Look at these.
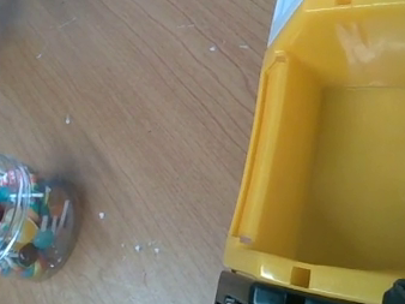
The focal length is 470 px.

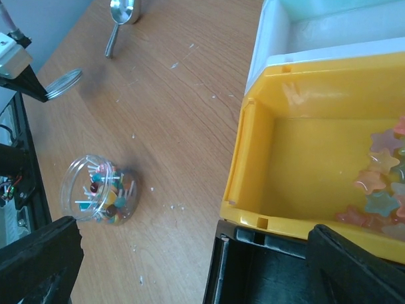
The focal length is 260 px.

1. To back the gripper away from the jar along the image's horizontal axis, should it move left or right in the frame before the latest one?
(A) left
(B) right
(B)
